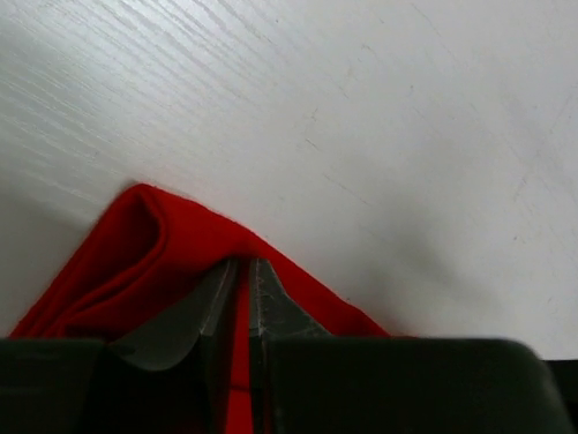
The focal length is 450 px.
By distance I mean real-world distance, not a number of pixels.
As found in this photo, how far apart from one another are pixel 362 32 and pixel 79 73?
0.09 meters

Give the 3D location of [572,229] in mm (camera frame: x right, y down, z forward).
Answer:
(173, 7, 286)

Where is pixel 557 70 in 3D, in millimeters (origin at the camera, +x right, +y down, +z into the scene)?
(122, -66, 212)

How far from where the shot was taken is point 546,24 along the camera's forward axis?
19.5cm

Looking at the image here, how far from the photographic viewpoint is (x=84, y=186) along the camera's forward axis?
0.12 metres

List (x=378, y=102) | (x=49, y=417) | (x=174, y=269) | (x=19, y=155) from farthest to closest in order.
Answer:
(x=378, y=102) → (x=174, y=269) → (x=19, y=155) → (x=49, y=417)

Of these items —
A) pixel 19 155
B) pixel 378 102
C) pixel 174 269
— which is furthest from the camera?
pixel 378 102

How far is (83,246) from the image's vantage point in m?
0.12

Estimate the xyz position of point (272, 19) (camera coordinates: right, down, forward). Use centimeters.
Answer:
(-0.5, -5.6, 12.8)

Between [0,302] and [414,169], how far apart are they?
0.495 feet

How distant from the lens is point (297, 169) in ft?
0.50

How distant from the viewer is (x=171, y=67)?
0.384 feet

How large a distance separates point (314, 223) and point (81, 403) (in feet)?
0.45

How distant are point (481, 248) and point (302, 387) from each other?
0.23 metres

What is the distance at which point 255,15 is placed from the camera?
0.12 metres

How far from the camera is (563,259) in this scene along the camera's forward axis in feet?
0.97

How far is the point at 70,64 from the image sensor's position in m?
0.10

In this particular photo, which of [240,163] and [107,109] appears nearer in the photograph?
[107,109]

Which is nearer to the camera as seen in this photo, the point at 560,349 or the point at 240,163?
the point at 240,163

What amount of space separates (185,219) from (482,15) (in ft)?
0.44

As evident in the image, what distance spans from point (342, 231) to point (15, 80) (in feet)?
0.39

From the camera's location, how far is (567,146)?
0.24 metres

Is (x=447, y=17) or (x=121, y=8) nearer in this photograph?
(x=121, y=8)
